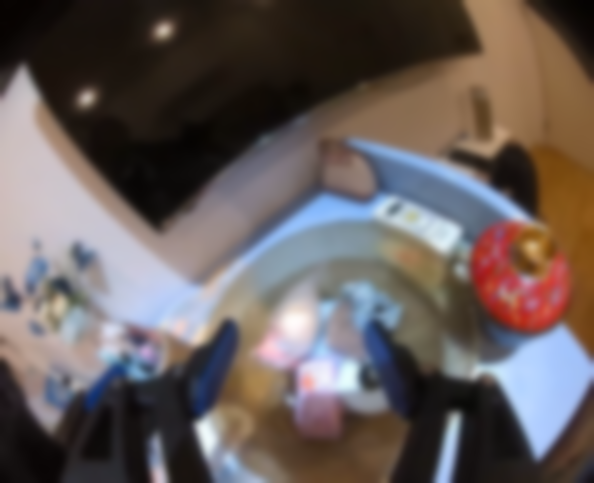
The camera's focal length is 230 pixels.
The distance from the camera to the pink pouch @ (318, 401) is 195 mm.
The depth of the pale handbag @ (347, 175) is 361 mm.
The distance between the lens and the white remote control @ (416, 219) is 281 mm.
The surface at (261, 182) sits 435 mm from the camera.
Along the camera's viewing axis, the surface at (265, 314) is 301 mm out.
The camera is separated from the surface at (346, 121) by 424 mm.
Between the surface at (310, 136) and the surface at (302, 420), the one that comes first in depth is the surface at (302, 420).
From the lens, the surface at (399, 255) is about 263 mm away.
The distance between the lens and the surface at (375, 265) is 283 mm.
